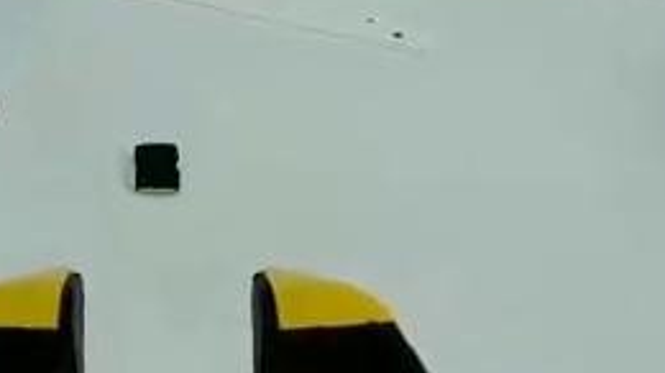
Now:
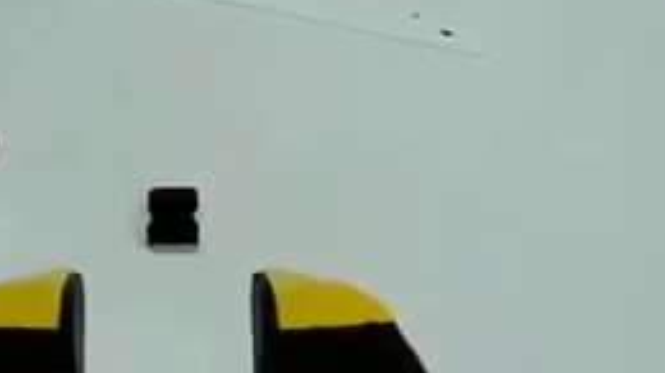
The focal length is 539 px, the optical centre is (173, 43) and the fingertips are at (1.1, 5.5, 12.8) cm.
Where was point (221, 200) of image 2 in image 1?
[198, 157]
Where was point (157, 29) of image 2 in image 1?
[134, 24]
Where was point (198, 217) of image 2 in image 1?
[179, 167]
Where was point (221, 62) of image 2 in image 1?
[194, 53]
